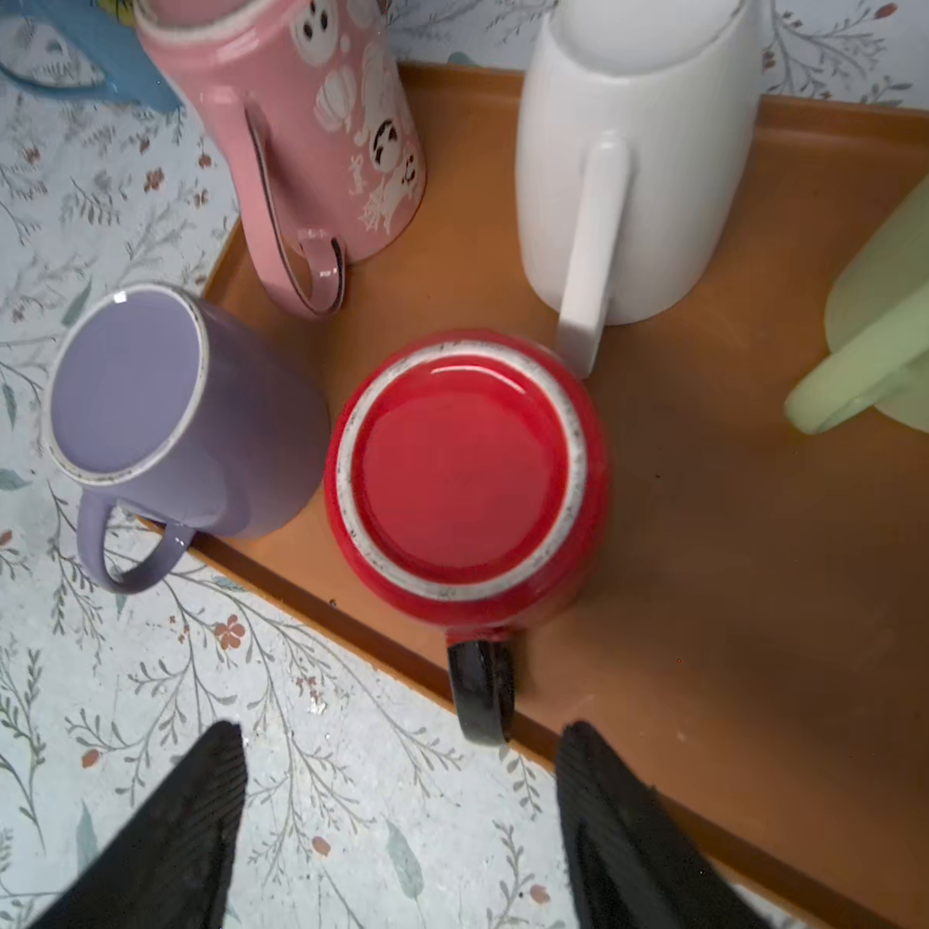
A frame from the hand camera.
### To move the white mug at (x=637, y=124) closer to the middle of the picture, which way would it have to go, right or left?
Left.

### Comparing closeness to the camera, which of these claims is a mistake: the blue mug at (x=115, y=63) is nearer or the white mug at (x=637, y=124) is nearer?
The blue mug is nearer.

### Between the claim that the blue mug at (x=115, y=63) is further left than the white mug at (x=637, y=124) and the claim that the white mug at (x=637, y=124) is further left than the blue mug at (x=115, y=63), which is correct, the first claim or the second claim?
The first claim.

### Would tapping the orange tray at (x=854, y=643) from the right move it closer to the middle of the image?
Yes.

### Is the left half of the image free of the blue mug at (x=115, y=63)?
No.

